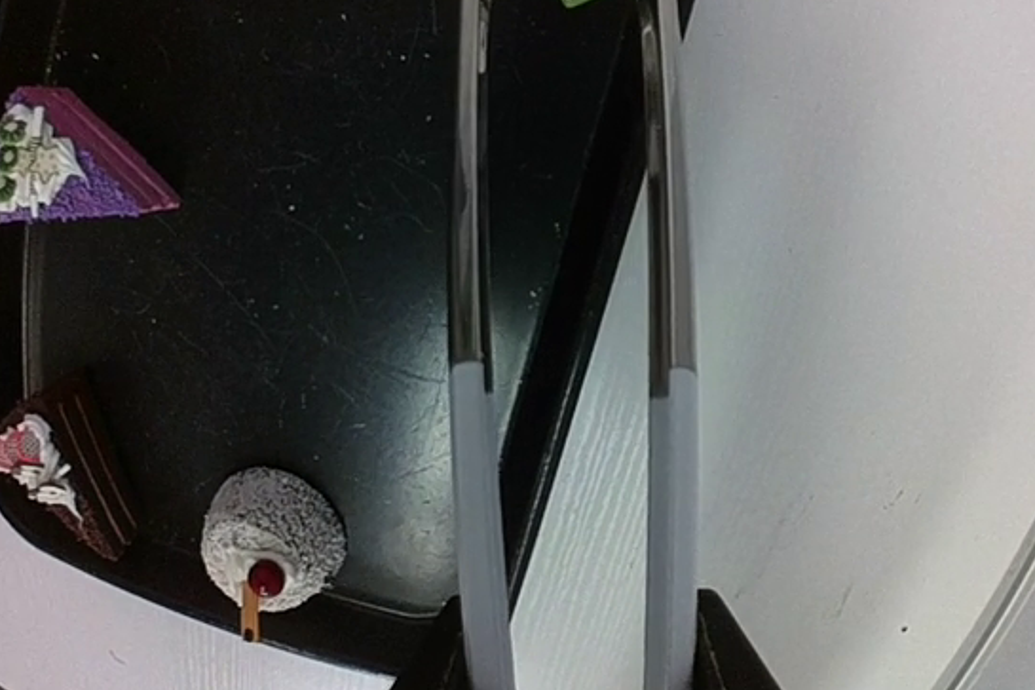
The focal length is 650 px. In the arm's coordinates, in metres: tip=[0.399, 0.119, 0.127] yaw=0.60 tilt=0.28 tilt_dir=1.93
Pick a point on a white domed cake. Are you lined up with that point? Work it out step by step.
White domed cake: at (274, 533)
Spot straight below the gripper: (560, 398)
Gap right in the image ≈ -0.101 m
Gap up in the image ≈ -0.047 m
Image right, in the arm's axes = (cos(yaw), sin(yaw)) = (cos(0.60), sin(0.60)) = (0.825, 0.565)
Image up, in the arm's axes = (-sin(yaw), cos(yaw)) = (-0.565, 0.825)
Move = gap right · image right + gap up · image up = -0.101 · (0.825, 0.565) + (-0.047) · (-0.565, 0.825) = (-0.057, -0.096) m
Target = tip + move = (0.399, 0.119) + (-0.057, -0.096) = (0.342, 0.023) m
Distance to move = √((-0.057)² + (-0.096)²) = 0.112 m
Lined up (within 0.02 m)? 0.112 ≥ 0.02, so no
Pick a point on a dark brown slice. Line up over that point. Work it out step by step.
Dark brown slice: at (61, 470)
Spot straight below the gripper: (560, 398)
Gap right in the image ≈ -0.184 m
Gap up in the image ≈ -0.024 m
Image right, in the arm's axes = (cos(yaw), sin(yaw)) = (cos(0.60), sin(0.60)) = (0.825, 0.565)
Image up, in the arm's axes = (-sin(yaw), cos(yaw)) = (-0.565, 0.825)
Move = gap right · image right + gap up · image up = -0.184 · (0.825, 0.565) + (-0.024) · (-0.565, 0.825) = (-0.138, -0.124) m
Target = tip + move = (0.399, 0.119) + (-0.138, -0.124) = (0.261, -0.005) m
Distance to move = √((-0.138)² + (-0.124)²) = 0.186 m
Lined up before moving (within 0.02 m)? 0.186 ≥ 0.02, so no
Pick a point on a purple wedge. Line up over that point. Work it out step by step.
Purple wedge: at (78, 172)
Spot straight below the gripper: (560, 398)
Gap right in the image ≈ -0.153 m
Gap up in the image ≈ 0.079 m
Image right, in the arm's axes = (cos(yaw), sin(yaw)) = (cos(0.60), sin(0.60)) = (0.825, 0.565)
Image up, in the arm's axes = (-sin(yaw), cos(yaw)) = (-0.565, 0.825)
Move = gap right · image right + gap up · image up = -0.153 · (0.825, 0.565) + 0.079 · (-0.565, 0.825) = (-0.171, -0.021) m
Target = tip + move = (0.399, 0.119) + (-0.171, -0.021) = (0.228, 0.098) m
Distance to move = √((-0.171)² + (-0.021)²) = 0.172 m
Lined up before moving (within 0.02 m)? 0.172 ≥ 0.02, so no
